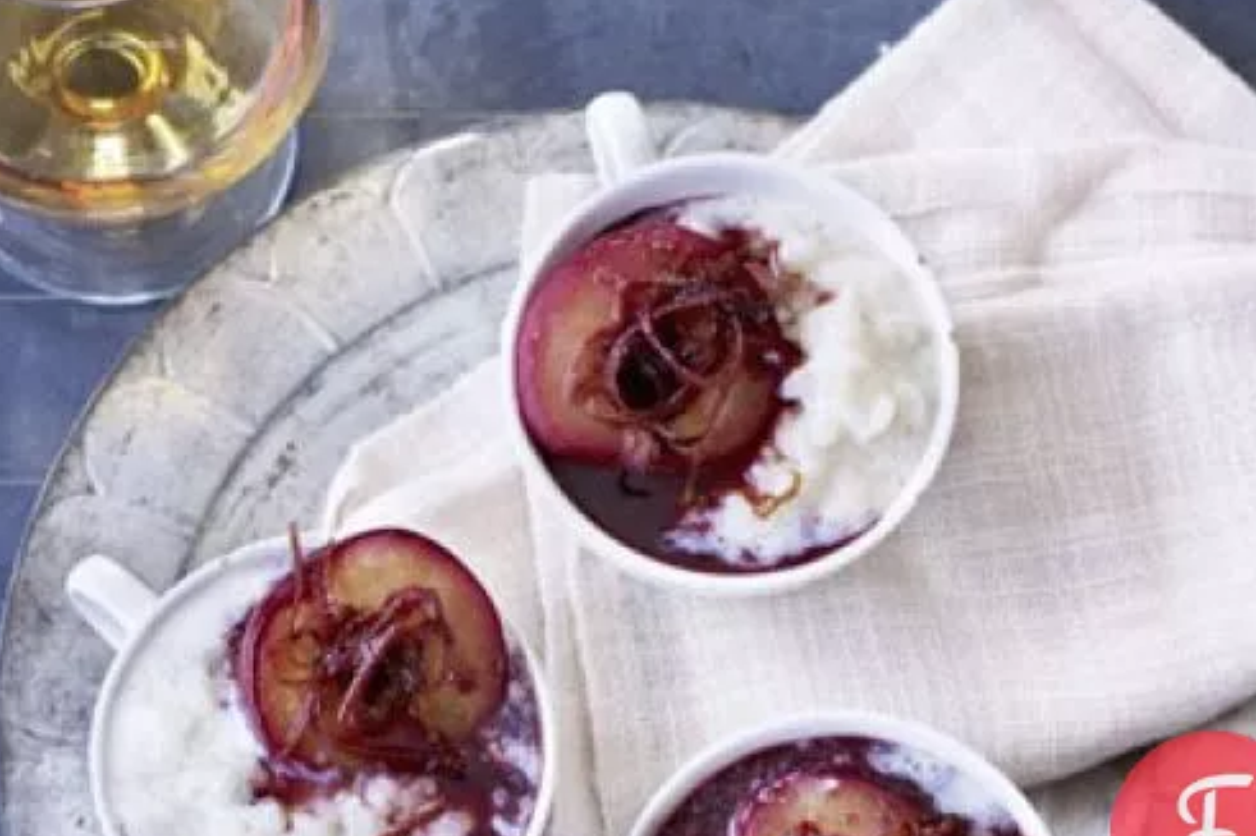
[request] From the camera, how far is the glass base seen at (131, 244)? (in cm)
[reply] From the viewpoint of this photo, the glass base seen at (131, 244) is 86 centimetres away.
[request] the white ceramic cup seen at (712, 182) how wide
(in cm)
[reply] The white ceramic cup seen at (712, 182) is approximately 8 centimetres in width.
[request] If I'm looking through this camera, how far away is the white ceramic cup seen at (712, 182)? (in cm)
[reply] The white ceramic cup seen at (712, 182) appears at a camera distance of 79 centimetres.
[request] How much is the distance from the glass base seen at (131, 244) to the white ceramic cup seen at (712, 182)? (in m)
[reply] Measured in 3D, the distance from the glass base seen at (131, 244) to the white ceramic cup seen at (712, 182) is 0.14 metres.
